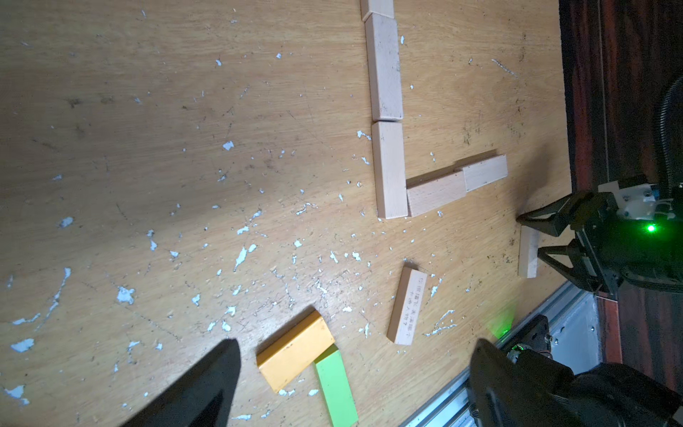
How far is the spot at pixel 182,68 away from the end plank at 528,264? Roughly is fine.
0.47 meters
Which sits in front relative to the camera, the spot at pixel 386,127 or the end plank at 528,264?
the spot at pixel 386,127
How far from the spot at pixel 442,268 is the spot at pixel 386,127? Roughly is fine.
0.18 meters
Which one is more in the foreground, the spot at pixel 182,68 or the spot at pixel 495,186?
the spot at pixel 182,68
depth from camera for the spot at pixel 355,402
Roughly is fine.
0.25 meters
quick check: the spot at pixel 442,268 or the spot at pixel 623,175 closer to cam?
the spot at pixel 442,268
